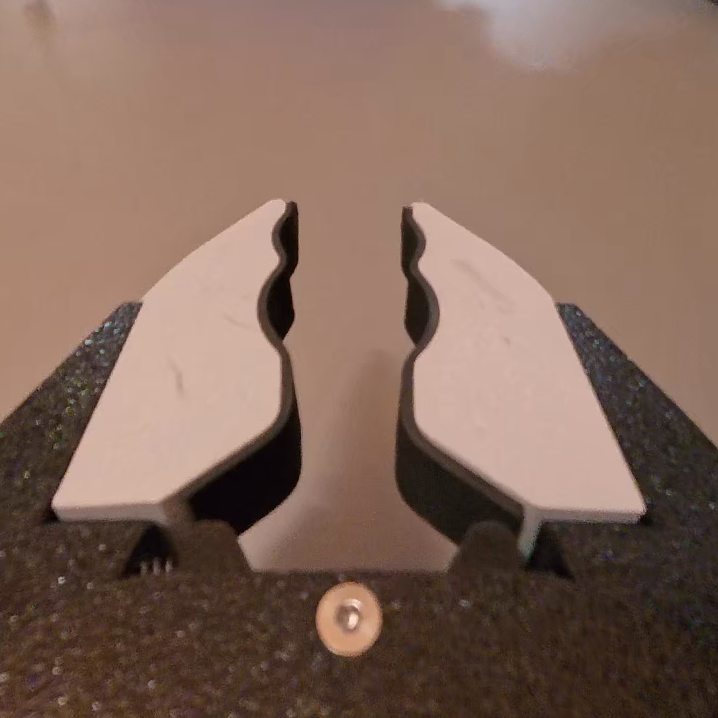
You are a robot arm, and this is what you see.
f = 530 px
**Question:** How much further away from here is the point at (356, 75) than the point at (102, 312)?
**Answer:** 2.8 inches.

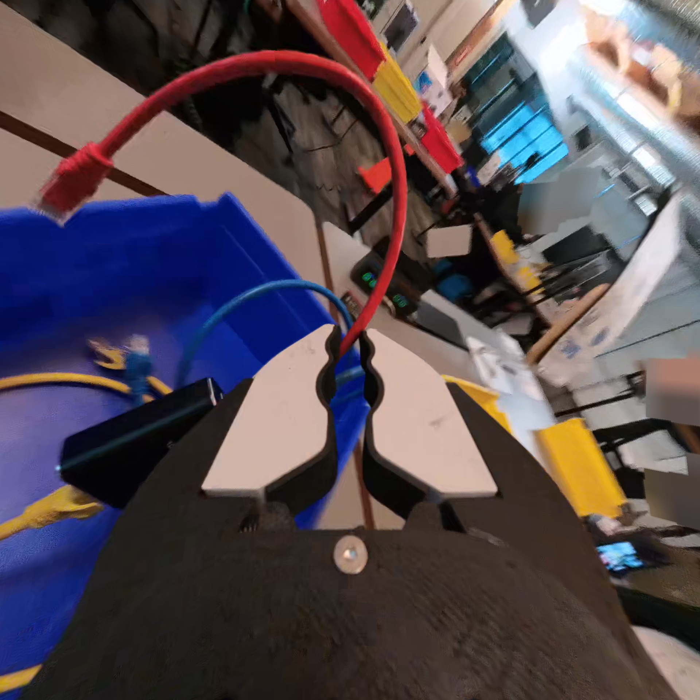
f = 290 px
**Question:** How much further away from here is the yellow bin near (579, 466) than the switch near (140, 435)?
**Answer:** 31.4 inches.

